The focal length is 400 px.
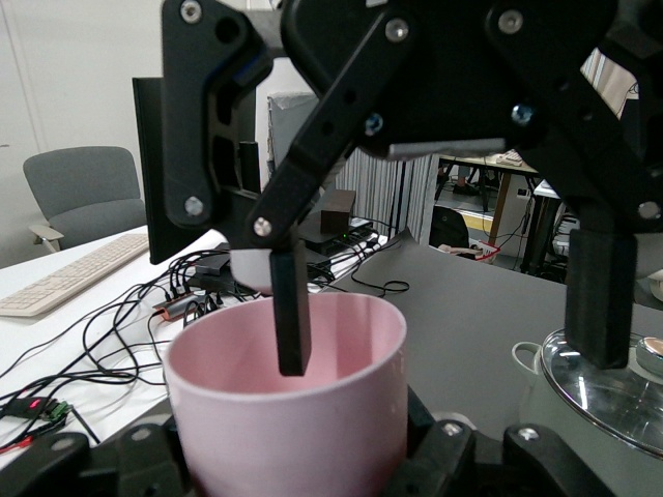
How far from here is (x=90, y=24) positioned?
1.982 meters

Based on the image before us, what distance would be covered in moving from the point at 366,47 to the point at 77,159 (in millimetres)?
2037

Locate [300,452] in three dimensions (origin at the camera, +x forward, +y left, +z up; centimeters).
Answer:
(9.0, 0.8, -4.5)

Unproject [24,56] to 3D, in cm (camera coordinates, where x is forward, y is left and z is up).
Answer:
(180.7, 140.7, 88.9)

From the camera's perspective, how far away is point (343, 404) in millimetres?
91

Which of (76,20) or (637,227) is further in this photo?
(76,20)

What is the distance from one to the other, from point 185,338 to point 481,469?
0.090 meters

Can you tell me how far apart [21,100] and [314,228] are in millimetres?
1652

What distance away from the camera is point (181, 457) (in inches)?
4.61

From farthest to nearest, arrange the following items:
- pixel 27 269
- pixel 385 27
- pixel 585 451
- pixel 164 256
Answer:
1. pixel 27 269
2. pixel 164 256
3. pixel 585 451
4. pixel 385 27

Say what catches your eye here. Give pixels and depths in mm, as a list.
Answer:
- pink cup [293, 414]: 87 mm

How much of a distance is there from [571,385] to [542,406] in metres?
0.050

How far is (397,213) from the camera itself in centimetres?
122.1

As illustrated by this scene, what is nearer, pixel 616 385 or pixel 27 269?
pixel 616 385

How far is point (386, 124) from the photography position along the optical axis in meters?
0.113

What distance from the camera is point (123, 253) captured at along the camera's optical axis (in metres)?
1.066

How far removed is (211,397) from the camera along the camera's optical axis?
8.9cm

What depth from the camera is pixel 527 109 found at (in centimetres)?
11.0
